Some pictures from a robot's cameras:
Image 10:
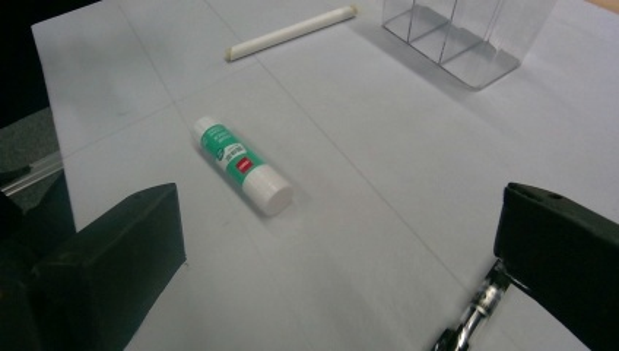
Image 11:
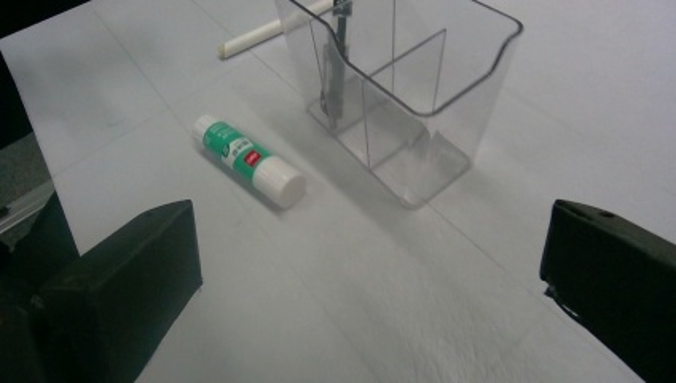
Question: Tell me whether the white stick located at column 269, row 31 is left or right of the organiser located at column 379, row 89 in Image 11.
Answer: Left.

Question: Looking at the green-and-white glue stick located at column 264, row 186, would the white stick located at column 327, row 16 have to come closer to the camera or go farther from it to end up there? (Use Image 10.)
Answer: Closer.

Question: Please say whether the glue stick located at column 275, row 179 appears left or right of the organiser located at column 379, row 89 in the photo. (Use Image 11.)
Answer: Left.

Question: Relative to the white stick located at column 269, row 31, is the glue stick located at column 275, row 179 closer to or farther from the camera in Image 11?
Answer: Closer.

